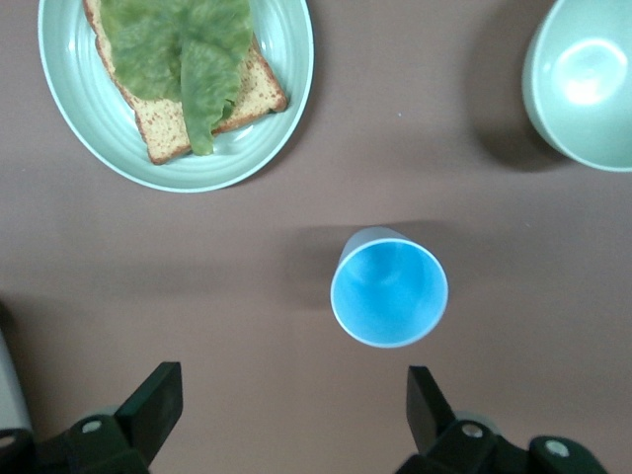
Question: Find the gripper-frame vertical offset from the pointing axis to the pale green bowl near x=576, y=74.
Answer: In the gripper's frame, the vertical correction needed to align with the pale green bowl near x=576, y=74 is 174 millimetres up.

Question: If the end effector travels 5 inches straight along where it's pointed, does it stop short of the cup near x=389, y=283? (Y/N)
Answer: Y

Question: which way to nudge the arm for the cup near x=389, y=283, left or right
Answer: The cup near x=389, y=283? right.

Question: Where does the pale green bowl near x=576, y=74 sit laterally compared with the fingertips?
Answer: Roughly 200 millimetres right for the pale green bowl near x=576, y=74.

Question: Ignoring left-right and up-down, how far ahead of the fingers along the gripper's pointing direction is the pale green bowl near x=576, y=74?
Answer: Close to 132 millimetres.

